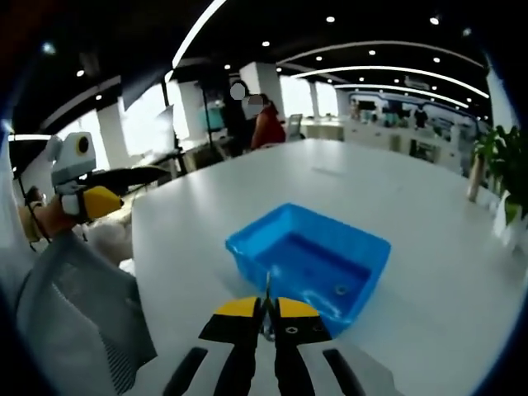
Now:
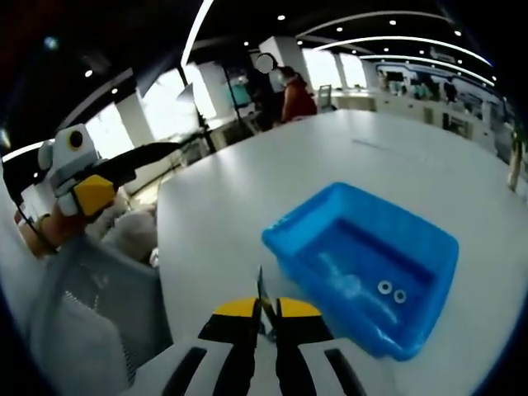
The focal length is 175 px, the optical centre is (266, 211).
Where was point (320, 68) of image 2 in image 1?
[294, 97]
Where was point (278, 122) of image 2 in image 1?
[247, 149]
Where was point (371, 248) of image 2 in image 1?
[317, 255]
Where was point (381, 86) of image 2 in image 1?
[352, 115]
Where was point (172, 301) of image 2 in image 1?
[146, 300]
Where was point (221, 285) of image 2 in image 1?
[190, 285]
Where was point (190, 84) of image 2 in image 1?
[172, 105]
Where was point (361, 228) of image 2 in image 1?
[309, 239]
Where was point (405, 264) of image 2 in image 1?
[348, 267]
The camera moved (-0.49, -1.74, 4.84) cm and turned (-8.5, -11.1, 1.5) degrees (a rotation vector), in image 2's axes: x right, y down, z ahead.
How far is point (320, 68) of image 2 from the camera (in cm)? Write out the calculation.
Same point in image 1: (294, 97)
Lens distortion: too large to triangulate
Estimated depth ≈ 353.0 cm
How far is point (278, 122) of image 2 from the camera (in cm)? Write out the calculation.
Same point in image 1: (247, 149)
Lens distortion: too large to triangulate
Estimated depth ≈ 211.3 cm
